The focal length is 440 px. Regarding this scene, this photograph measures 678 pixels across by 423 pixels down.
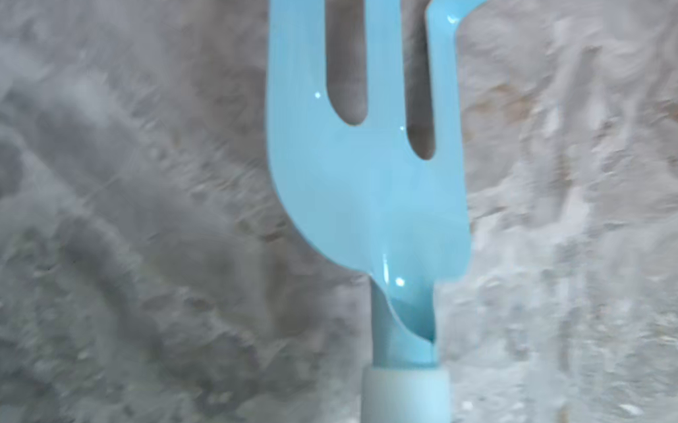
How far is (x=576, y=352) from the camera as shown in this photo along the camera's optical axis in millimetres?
150

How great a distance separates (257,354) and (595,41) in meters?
0.15

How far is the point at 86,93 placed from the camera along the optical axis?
0.10 m

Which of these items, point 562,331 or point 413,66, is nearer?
point 413,66

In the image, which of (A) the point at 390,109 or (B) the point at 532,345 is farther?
(B) the point at 532,345

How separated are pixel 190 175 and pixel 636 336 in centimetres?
17.2

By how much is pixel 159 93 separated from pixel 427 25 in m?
0.07

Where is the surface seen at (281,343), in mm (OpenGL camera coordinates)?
(-13, -30, -112)

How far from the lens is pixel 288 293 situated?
4.43 inches

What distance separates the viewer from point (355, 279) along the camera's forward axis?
11.9 centimetres

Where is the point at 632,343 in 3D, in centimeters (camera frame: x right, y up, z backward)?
(11.8, -5.0, -16.2)

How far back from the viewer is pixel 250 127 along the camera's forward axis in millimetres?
110

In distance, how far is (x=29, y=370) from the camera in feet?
0.31

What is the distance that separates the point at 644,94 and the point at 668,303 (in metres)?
0.08

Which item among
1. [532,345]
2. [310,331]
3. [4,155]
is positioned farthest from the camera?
[532,345]

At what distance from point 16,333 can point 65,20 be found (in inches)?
2.28

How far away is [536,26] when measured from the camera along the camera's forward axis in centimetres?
14.3

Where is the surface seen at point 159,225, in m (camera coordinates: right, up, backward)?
(-0.038, -0.003, -0.103)

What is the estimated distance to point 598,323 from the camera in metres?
0.15

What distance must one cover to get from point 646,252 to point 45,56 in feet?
0.66

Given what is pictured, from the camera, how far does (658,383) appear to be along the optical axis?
0.552 ft

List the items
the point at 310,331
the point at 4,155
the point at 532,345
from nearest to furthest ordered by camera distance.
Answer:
the point at 4,155 → the point at 310,331 → the point at 532,345

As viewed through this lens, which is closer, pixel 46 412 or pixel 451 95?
pixel 46 412
